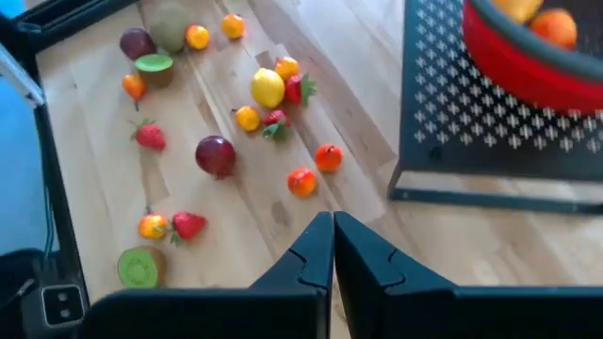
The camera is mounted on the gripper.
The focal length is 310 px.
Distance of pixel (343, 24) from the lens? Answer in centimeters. 43.1 centimeters
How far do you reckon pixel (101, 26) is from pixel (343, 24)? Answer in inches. 15.8 inches
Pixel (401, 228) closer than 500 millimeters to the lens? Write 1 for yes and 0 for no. 1
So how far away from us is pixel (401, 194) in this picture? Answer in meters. 0.343 meters
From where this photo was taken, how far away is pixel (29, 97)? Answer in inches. 18.3 inches
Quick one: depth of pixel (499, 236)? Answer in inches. 12.5 inches
